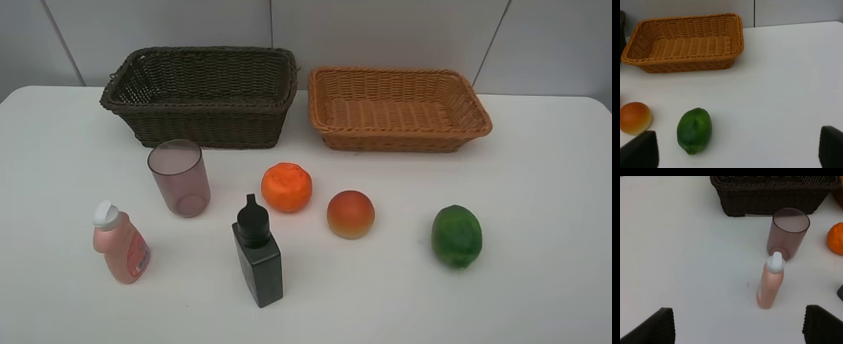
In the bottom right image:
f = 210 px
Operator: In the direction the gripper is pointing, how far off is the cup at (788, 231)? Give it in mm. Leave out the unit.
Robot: 269
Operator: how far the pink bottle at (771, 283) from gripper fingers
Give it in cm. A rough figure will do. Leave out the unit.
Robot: 22
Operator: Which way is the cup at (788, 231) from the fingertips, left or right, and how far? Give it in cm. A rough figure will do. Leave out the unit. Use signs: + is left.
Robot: -10
